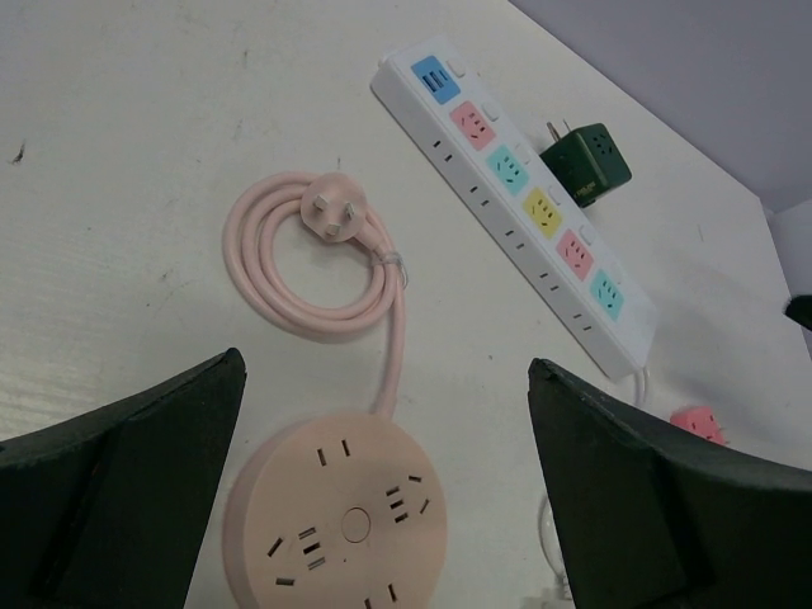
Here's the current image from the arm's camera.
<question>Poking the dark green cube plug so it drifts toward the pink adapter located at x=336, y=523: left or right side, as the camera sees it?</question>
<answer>Right.</answer>
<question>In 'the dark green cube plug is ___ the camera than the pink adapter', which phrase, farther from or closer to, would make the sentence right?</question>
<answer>Farther from.</answer>
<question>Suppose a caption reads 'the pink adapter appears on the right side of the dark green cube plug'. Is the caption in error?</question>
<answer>Yes.</answer>
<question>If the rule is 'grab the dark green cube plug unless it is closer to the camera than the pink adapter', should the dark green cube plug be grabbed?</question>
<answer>Yes.</answer>
